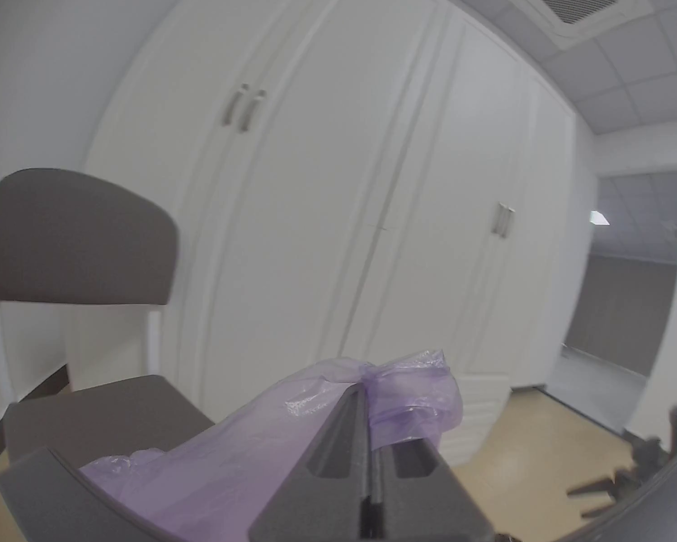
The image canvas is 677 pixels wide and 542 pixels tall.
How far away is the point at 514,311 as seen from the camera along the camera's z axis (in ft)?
2.308

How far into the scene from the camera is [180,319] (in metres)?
0.503

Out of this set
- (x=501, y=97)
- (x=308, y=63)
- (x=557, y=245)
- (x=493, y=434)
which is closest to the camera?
(x=308, y=63)

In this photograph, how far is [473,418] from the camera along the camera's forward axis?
744 mm

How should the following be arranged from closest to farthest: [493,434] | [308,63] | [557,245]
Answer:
[308,63] → [557,245] → [493,434]

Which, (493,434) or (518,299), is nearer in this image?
(518,299)

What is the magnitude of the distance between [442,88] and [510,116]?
0.973 feet

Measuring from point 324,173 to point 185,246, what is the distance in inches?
13.99

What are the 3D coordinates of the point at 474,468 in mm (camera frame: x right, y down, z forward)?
(614, 959, 786)

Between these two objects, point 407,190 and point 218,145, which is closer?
point 218,145

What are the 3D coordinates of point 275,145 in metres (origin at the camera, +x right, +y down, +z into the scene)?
(-0.149, -0.280, 0.487)

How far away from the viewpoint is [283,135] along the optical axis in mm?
487

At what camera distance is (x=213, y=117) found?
450mm

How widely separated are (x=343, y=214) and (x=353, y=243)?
0.239 ft

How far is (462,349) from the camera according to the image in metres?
0.675

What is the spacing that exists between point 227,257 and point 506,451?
5.338ft

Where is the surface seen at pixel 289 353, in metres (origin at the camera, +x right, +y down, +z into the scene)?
(-0.124, 0.204, 0.565)

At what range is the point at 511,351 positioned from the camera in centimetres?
73.2

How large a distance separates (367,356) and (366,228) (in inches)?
13.32

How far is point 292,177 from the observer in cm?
50.6

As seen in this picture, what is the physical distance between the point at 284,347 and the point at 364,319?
0.211m

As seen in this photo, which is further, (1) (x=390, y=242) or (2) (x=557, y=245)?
(2) (x=557, y=245)

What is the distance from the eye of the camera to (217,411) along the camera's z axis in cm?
55.1
